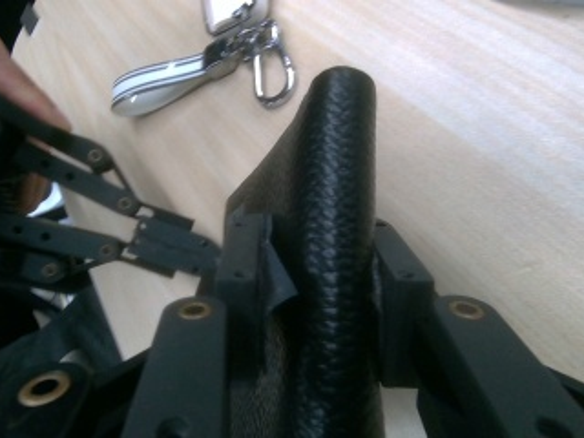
- the spot at pixel (28, 342) z distance from camera: 44.5 centimeters
- farther from viewpoint the spot at pixel (369, 391) vs the spot at pixel (380, 48): the spot at pixel (380, 48)
- farther one between the spot at pixel (384, 252) and the spot at pixel (4, 276): the spot at pixel (4, 276)
- distance the spot at pixel (427, 128) to the spot at pixel (384, 252): 8.2 centimeters
- the spot at pixel (427, 128) distance from lens: 14.9 centimeters
- the spot at pixel (515, 316) depth (from camera): 12.4 centimeters
- 3D dist the spot at pixel (4, 276) to the spot at pixel (369, 391): 15.3 centimeters
